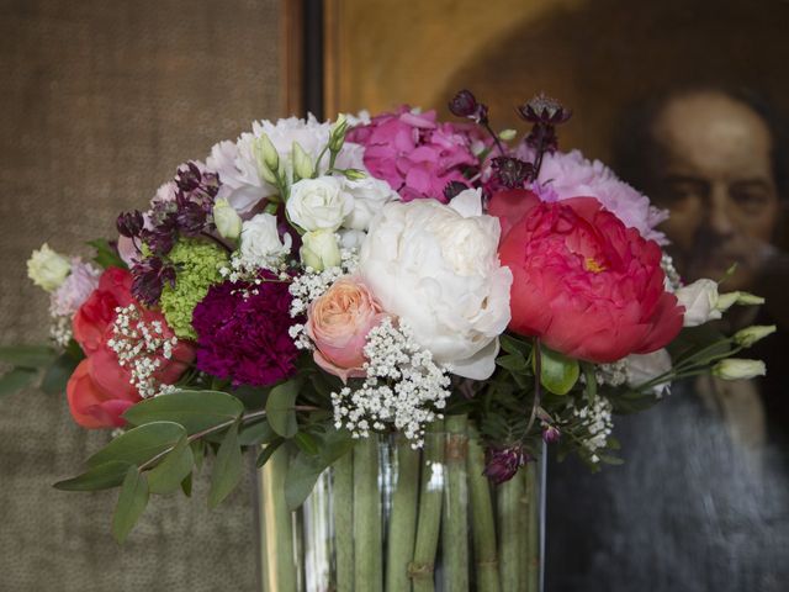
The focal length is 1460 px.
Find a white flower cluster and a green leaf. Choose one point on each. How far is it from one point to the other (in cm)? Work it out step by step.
White flower cluster: at (393, 387), depth ≈ 86.6 cm
Green leaf: at (188, 410), depth ≈ 84.5 cm
Difference across the image ≈ 12.0 cm
Depth difference = 86.6 - 84.5 = 2.1 cm
Distance = sqrt(difference across the image^2 + depth difference^2) = sqrt(12.0^2 + 2.1^2) = 12.2 cm
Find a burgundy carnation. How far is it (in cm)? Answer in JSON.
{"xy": [245, 333], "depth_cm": 83.2}
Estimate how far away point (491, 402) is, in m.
0.908
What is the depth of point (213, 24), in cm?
125.5
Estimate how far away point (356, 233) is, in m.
0.876
